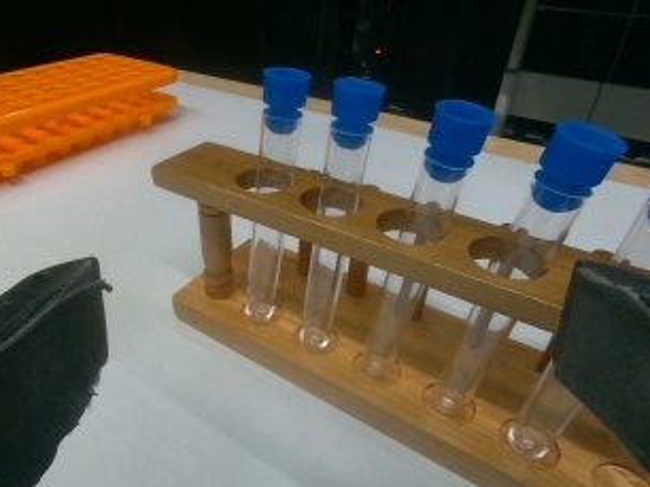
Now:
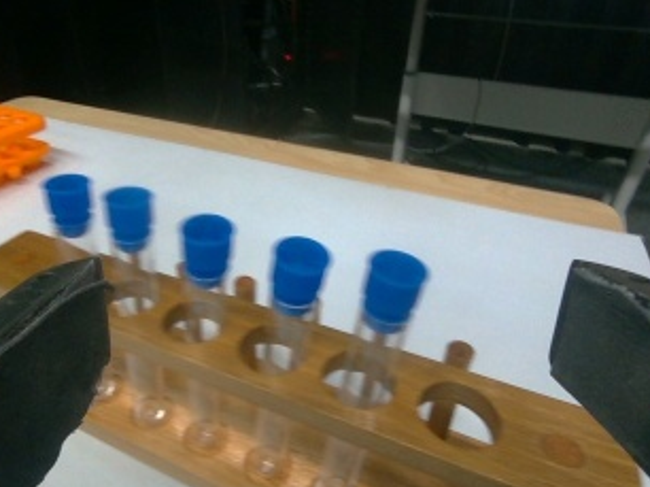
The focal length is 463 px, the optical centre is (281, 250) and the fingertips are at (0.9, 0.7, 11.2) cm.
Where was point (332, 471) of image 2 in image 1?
[526, 419]
